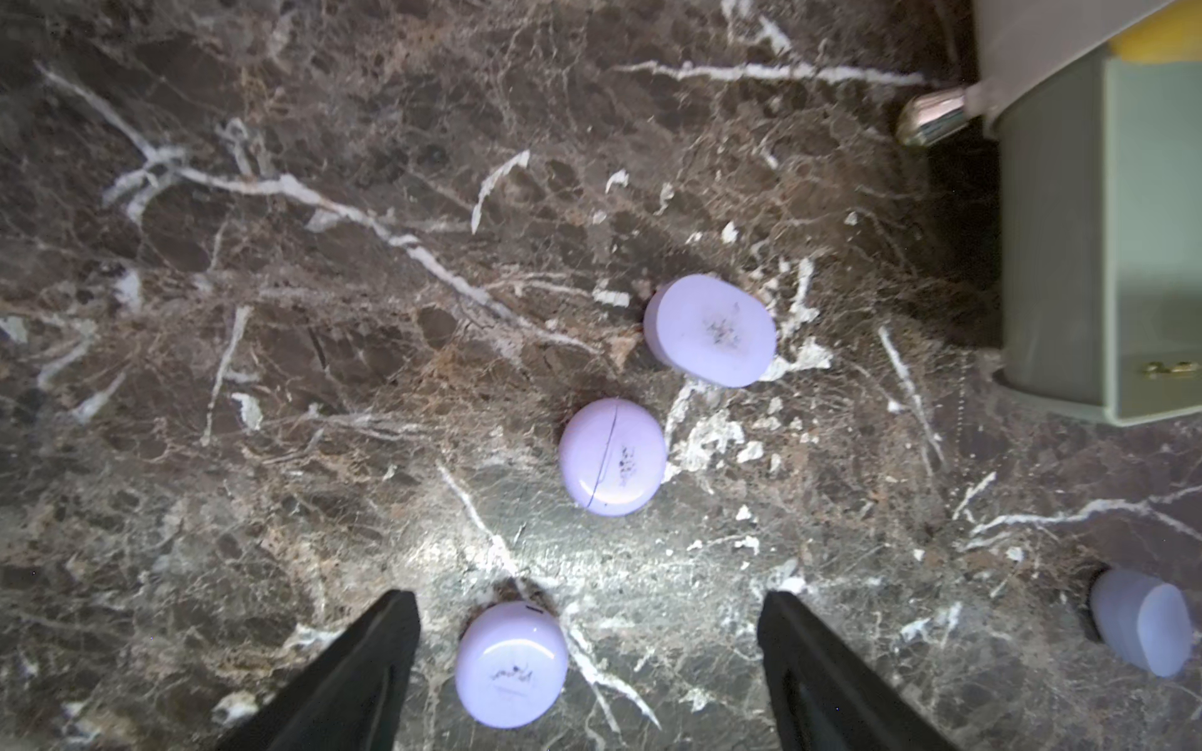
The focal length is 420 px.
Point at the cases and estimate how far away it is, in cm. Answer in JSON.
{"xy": [612, 457], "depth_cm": 18.2}
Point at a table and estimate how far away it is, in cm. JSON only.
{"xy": [326, 390], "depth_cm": 17.8}
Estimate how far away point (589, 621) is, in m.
0.206
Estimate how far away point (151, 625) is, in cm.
17.0
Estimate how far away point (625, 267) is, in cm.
20.0
